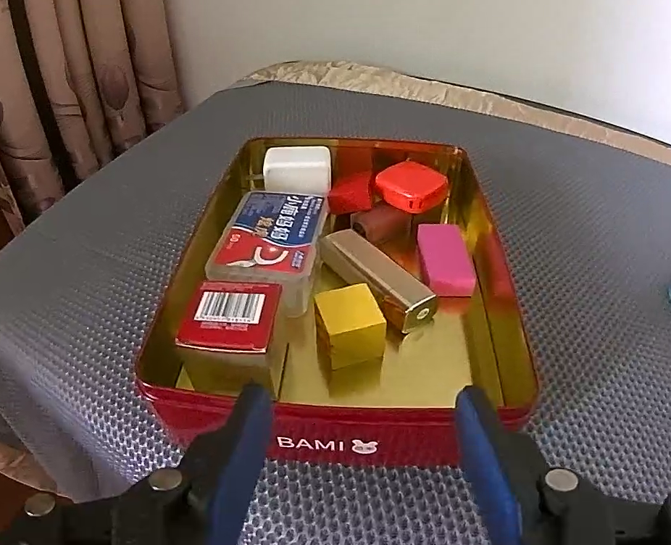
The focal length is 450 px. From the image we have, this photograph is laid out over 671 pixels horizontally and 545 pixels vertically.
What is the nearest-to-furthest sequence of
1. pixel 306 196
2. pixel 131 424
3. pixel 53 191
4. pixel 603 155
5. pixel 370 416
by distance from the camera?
pixel 370 416 → pixel 131 424 → pixel 306 196 → pixel 603 155 → pixel 53 191

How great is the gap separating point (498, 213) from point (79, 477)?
49.5 centimetres

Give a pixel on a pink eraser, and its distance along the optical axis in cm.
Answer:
(445, 257), 29.0 cm

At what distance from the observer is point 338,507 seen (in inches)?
7.37

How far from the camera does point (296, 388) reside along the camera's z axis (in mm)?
239

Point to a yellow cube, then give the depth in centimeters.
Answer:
(349, 325), 22.9 centimeters

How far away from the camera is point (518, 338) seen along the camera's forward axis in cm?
19.8

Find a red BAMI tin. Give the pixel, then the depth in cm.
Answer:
(342, 444), 18.7 cm

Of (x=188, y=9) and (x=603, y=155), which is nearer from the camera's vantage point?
(x=603, y=155)

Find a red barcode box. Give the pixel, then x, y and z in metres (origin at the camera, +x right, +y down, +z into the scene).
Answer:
(230, 325), at (-0.050, 0.025, 0.206)

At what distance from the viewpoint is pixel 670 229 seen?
1.134 ft

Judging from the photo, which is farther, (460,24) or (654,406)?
(460,24)

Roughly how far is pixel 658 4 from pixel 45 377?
76.7 cm

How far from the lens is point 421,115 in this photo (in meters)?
0.50

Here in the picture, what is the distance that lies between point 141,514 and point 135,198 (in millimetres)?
367

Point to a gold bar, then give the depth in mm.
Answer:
(378, 279), 267 mm

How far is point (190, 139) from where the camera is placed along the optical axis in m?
0.47

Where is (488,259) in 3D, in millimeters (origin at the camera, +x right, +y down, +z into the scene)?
(94, -8, 263)

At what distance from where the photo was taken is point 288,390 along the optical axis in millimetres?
238

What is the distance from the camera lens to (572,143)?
45.9 cm

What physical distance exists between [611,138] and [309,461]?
555 mm

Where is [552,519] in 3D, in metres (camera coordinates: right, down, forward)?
(0.038, 0.044, 0.063)
